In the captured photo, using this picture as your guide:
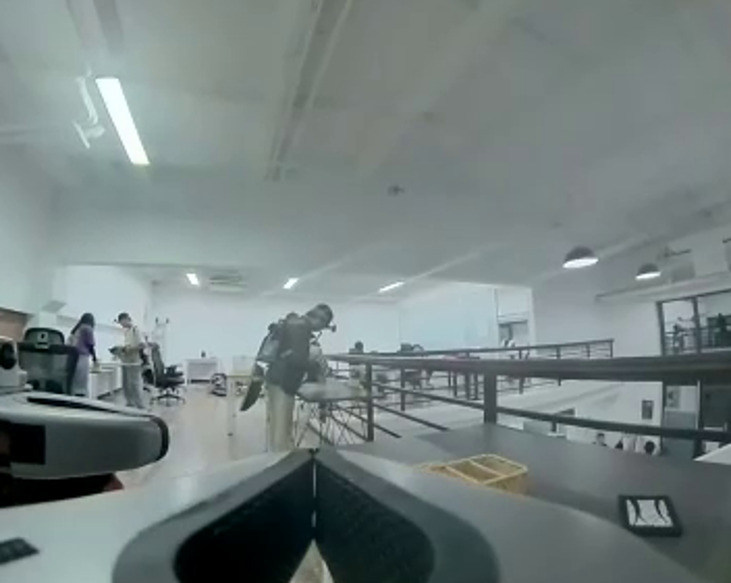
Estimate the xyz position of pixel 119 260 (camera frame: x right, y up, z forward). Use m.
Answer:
(-3.087, 0.428, 3.262)

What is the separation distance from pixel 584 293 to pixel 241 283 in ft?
22.02

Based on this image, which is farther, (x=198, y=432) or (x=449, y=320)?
(x=449, y=320)

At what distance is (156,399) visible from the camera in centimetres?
500.2

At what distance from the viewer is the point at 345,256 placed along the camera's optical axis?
4.40 meters

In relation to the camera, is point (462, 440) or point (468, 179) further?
point (468, 179)

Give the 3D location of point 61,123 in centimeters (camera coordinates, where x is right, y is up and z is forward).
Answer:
(-288.4, 171.7, 202.5)

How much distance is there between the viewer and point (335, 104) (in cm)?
300.1

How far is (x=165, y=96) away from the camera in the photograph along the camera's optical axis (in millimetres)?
2367

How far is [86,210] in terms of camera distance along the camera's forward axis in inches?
121.43

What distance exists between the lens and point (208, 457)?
2688 mm

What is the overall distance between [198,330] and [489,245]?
5.22m

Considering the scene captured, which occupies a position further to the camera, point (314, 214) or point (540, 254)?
point (540, 254)

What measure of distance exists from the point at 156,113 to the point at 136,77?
0.49m

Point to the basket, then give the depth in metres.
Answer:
(482, 465), 0.675 metres

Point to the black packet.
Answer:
(648,511)

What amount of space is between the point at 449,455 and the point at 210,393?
6.06 metres

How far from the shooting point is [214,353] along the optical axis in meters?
5.30

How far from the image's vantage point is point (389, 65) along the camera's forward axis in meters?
2.56
